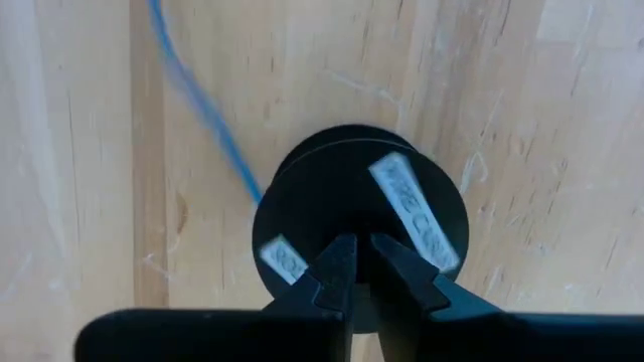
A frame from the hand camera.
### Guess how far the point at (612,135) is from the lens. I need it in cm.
Roughly 12.4cm from the viewpoint.

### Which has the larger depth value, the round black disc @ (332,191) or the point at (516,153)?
The point at (516,153) is further away.

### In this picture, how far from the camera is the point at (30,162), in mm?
I'd say 126mm.

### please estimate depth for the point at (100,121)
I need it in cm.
12.2cm from the camera.

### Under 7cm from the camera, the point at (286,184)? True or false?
false

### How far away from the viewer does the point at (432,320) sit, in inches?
The depth is 2.0in.

